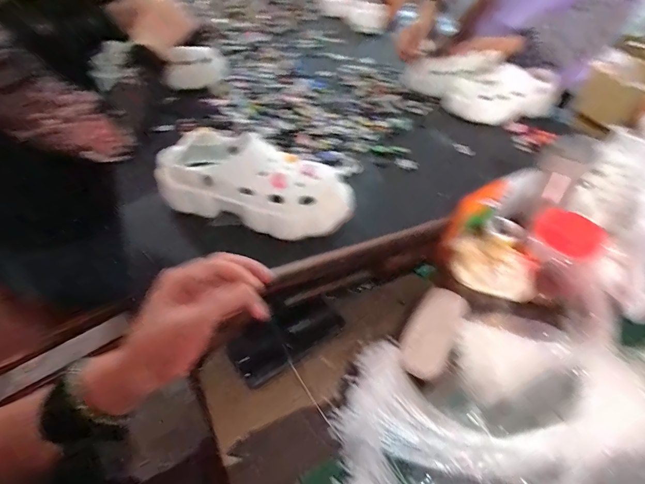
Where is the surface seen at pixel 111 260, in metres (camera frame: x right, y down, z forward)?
(-0.496, 0.043, 0.862)

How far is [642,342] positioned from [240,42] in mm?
1182

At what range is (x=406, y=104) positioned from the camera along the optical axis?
891mm

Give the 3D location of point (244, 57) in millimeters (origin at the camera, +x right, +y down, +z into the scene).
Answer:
(-237, -562, 1116)

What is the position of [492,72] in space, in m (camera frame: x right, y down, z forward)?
(0.390, -0.388, 0.840)

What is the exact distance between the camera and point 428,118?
34.83 inches

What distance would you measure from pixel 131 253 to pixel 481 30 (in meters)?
1.116

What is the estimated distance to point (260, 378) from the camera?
1.589ft

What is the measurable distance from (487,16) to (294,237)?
93.1 cm

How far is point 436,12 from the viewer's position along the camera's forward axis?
921 millimetres

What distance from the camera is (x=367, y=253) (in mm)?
554

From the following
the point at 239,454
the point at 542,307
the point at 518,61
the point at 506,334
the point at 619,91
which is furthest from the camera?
the point at 619,91

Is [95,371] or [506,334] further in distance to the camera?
[506,334]

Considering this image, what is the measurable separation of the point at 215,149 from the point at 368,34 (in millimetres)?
1040

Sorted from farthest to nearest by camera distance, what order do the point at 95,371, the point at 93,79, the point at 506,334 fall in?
the point at 93,79 → the point at 506,334 → the point at 95,371

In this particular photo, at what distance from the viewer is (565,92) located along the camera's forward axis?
86.8cm

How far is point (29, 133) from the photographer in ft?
1.790

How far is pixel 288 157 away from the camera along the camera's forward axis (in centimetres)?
52.1

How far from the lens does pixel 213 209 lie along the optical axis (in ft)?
1.710

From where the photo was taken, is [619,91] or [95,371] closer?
[95,371]

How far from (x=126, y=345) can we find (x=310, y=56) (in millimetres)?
1090

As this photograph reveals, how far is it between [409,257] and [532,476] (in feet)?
1.072
